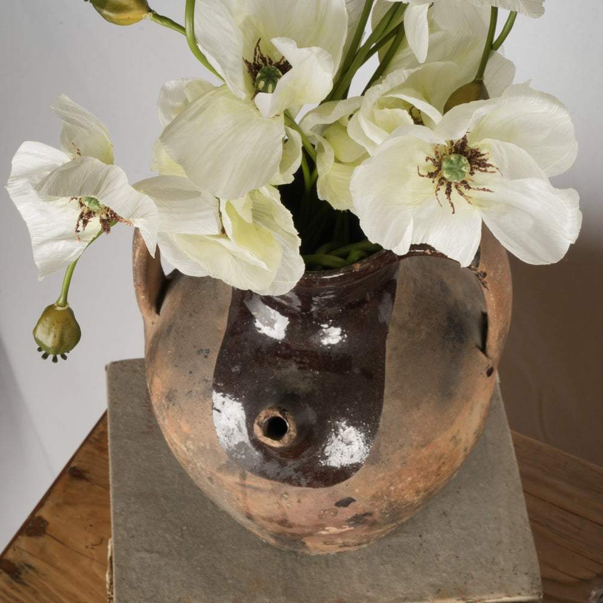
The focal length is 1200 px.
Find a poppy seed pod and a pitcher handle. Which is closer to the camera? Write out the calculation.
Poppy seed pod: at (56, 331), depth ≈ 70.4 cm
Pitcher handle: at (148, 279), depth ≈ 92.5 cm
Comparison: 70.4 < 92.5
Closer to the camera: poppy seed pod
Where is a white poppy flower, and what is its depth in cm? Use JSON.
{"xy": [476, 180], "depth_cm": 65.1}
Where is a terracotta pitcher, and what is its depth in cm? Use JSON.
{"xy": [327, 388], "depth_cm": 83.5}
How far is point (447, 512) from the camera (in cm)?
107.5
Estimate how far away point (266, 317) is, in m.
0.839
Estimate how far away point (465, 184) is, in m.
0.651
